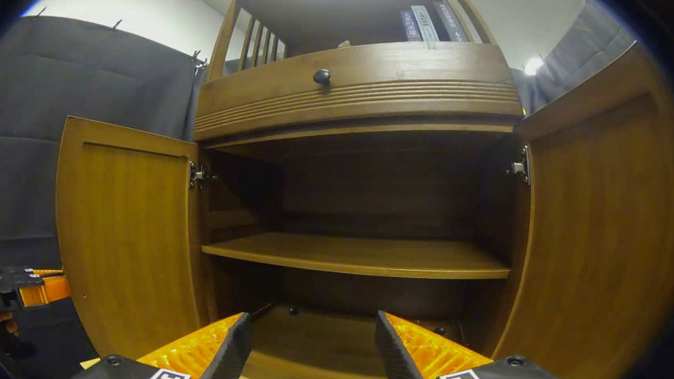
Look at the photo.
Q: Tell me the distance between the camera and pixel (465, 80). A rough figure will do.
A: That's 296 mm.
Q: Taking depth into account, what's the distance between pixel (142, 326) and pixel (366, 226)? A rough figure will do.
A: About 582 mm apart.
Q: Depth to pixel (222, 336), please. A rough figure will do.
A: The depth is 99 mm.
Q: Camera-to-pixel (142, 326) range? A rough figure will do.
A: Pixel (142, 326) sits about 281 mm away.
Q: Find the distance between pixel (366, 226) and the camera. A rough figure will do.
A: It's 662 mm away.
